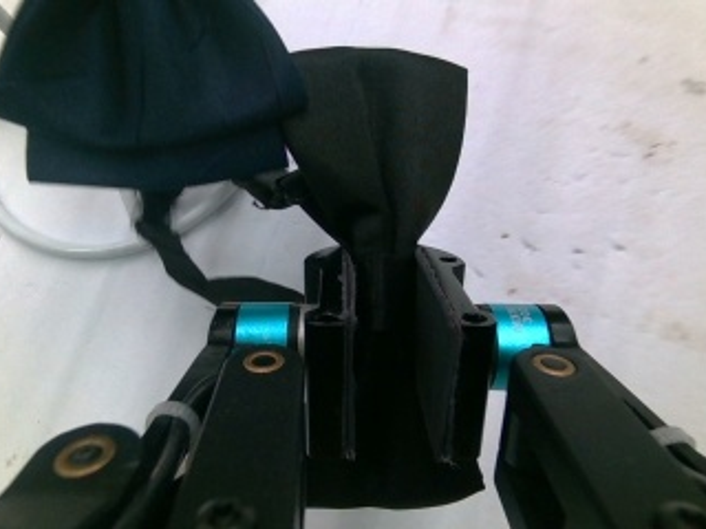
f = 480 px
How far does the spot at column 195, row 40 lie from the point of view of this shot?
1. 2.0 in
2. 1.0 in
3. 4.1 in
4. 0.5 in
3
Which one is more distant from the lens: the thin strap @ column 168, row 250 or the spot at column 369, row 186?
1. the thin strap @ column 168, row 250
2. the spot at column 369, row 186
1
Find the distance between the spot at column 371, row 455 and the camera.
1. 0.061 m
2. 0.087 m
2
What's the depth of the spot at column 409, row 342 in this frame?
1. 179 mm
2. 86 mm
2
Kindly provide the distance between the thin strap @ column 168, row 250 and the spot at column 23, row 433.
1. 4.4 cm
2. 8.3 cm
2
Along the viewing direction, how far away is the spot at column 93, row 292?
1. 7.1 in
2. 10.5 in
1
